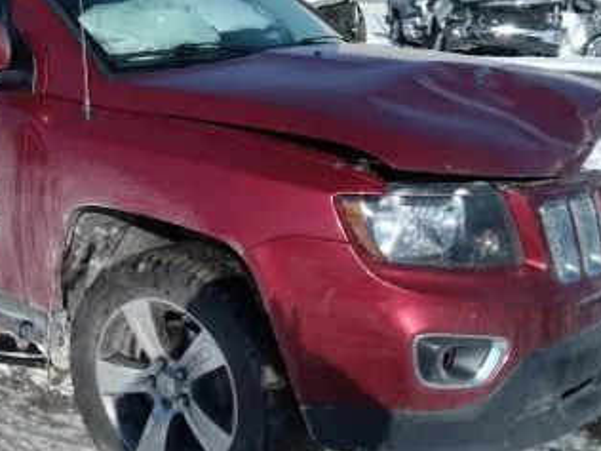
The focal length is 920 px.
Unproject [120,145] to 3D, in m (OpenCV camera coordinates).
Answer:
(-0.53, -0.24, 2.69)

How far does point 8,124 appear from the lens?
115 inches

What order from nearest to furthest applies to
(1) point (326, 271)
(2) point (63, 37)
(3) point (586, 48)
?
(1) point (326, 271) → (2) point (63, 37) → (3) point (586, 48)

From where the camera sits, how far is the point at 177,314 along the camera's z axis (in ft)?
9.15

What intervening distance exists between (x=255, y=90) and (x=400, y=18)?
1779 centimetres

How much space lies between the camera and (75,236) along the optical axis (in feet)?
9.47

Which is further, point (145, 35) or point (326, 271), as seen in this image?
point (145, 35)

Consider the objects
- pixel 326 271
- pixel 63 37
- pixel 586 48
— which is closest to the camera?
pixel 326 271

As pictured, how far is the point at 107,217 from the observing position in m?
2.85

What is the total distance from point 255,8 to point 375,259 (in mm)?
1708

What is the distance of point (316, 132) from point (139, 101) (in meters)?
0.60

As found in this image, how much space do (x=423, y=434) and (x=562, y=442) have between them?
108 centimetres

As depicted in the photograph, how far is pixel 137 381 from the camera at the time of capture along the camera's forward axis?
9.31 ft

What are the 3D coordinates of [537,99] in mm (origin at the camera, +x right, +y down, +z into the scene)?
(698, -376, 2842)

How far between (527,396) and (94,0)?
1873 millimetres

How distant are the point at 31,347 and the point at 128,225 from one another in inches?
45.1

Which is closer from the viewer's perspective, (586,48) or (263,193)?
(263,193)

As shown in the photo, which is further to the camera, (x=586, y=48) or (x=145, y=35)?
(x=586, y=48)

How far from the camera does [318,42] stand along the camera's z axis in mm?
3658

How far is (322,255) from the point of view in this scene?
238cm

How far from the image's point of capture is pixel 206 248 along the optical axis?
2677 mm

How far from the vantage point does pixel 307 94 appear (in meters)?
2.62

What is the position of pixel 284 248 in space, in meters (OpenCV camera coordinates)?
(-0.04, 0.06, 2.42)
